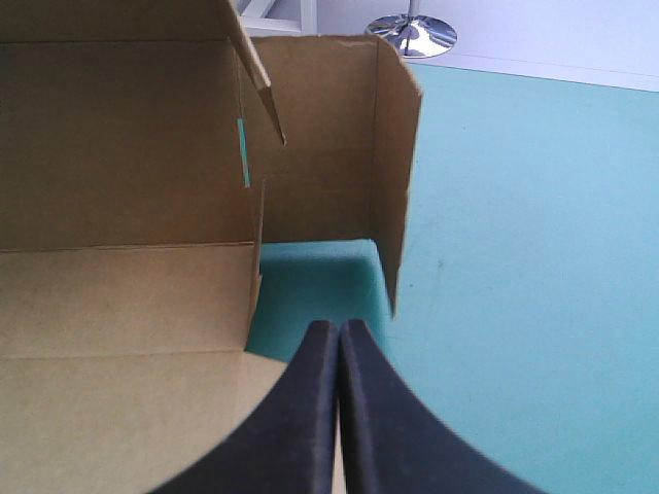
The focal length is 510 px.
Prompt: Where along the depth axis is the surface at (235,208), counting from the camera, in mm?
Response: 431 mm.

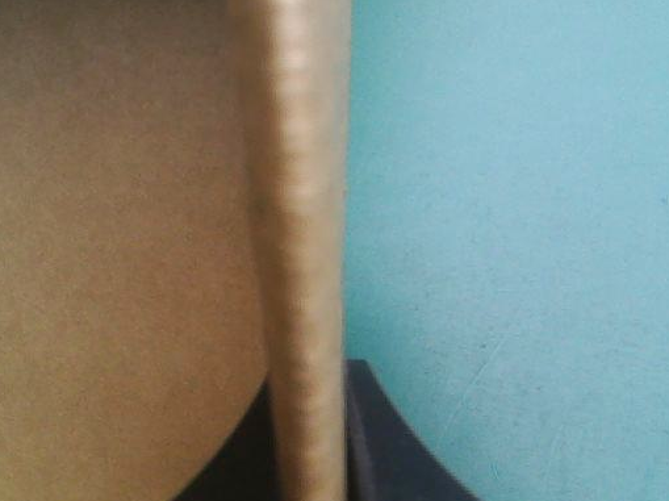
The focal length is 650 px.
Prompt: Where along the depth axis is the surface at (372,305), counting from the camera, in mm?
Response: 343 mm.

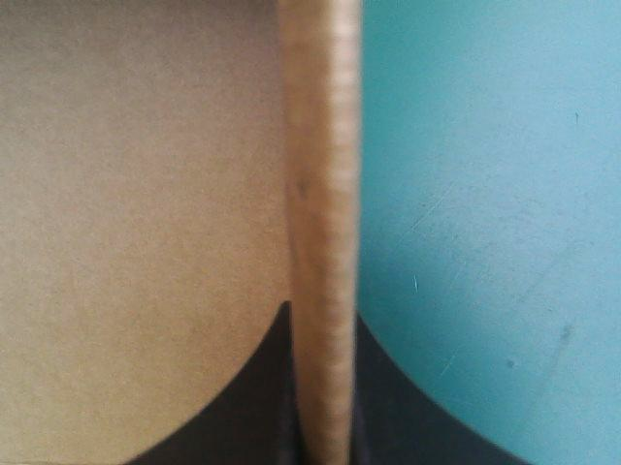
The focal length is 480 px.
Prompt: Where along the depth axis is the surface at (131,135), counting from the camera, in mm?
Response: 168 mm.

